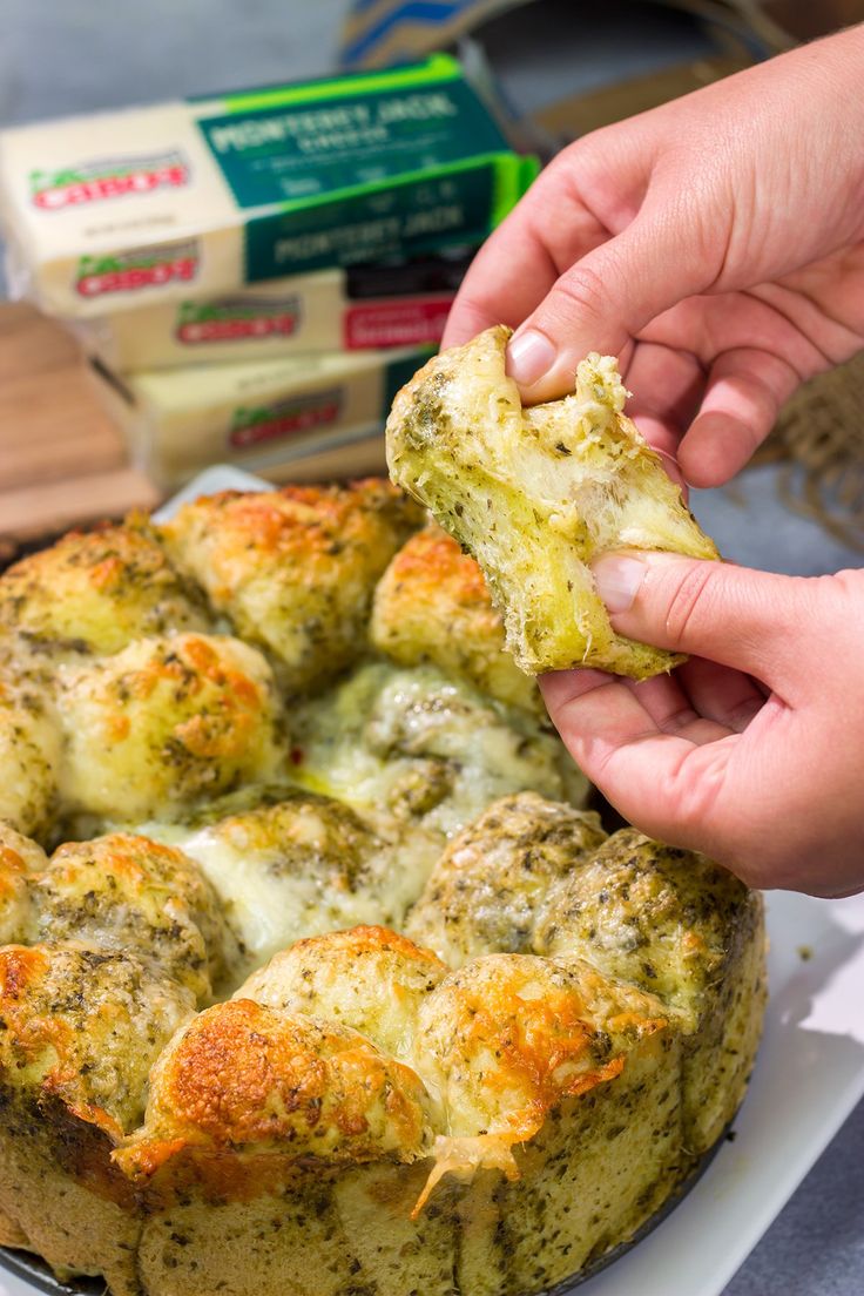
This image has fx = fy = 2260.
how long is the piece of pull-apart bread located at (540, 498)
Use millimeters. Answer: 74 millimeters
I'm trying to tell which is farther from the camera, the cheese package located at (285, 318) or the piece of pull-apart bread located at (540, 498). Answer: the cheese package
